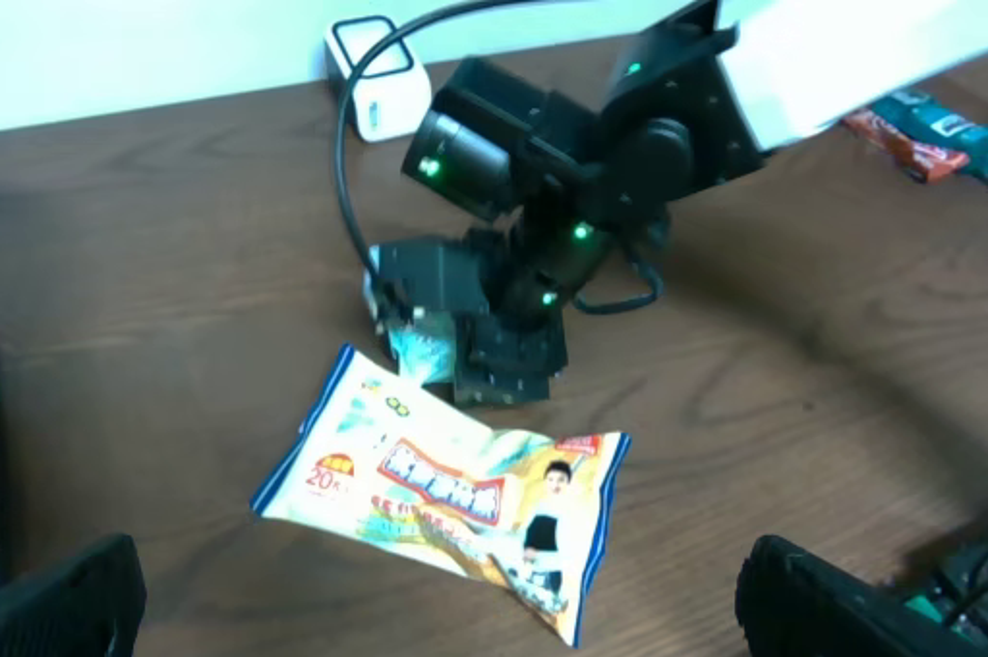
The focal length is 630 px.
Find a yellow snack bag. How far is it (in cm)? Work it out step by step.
Pixel: (476, 499)
Endpoints: (308, 419), (605, 542)
Span in the image = √((605 - 308)² + (542 - 419)²) = 321 px
Actual span ≈ 21.8 cm
Distance from the camera = focal length · actual span / span in the image = 630 · 21.8 / 321 = 42.8 cm
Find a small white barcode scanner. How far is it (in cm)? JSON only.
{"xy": [389, 105], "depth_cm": 65.7}
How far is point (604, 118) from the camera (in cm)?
29.7
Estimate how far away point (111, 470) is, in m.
0.43
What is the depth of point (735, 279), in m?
0.58
